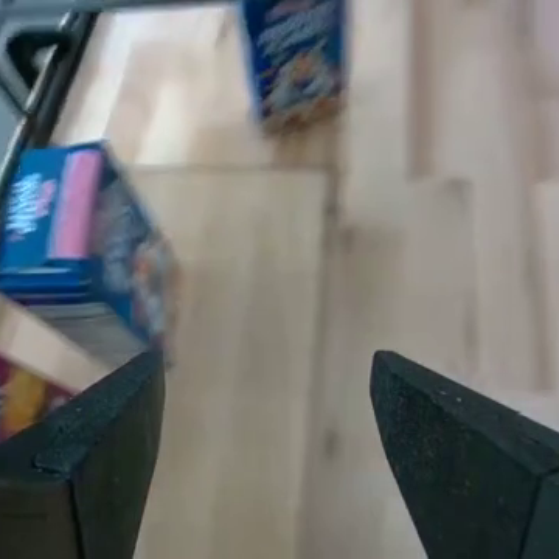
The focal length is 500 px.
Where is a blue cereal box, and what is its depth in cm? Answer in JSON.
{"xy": [86, 270], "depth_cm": 20.1}
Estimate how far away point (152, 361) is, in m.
0.10
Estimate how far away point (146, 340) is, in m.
0.27
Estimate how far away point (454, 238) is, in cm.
35.0
